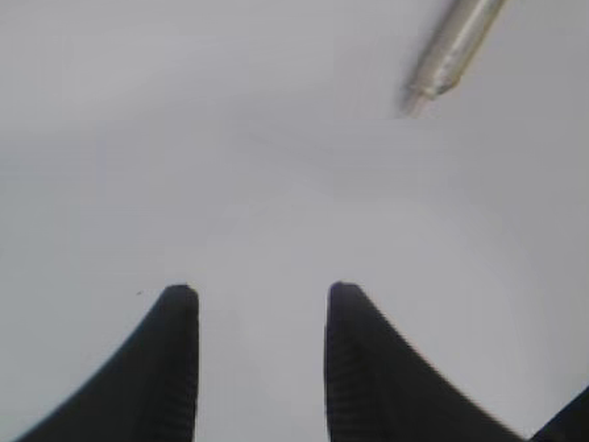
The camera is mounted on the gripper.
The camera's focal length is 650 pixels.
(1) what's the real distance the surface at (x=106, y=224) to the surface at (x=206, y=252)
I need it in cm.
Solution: 4.1
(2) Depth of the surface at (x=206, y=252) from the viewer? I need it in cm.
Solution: 26.1
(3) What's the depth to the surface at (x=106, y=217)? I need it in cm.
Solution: 25.1
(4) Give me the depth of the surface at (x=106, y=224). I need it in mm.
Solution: 252
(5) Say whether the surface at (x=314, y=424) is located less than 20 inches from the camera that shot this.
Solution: Yep.
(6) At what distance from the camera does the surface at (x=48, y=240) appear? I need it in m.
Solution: 0.253
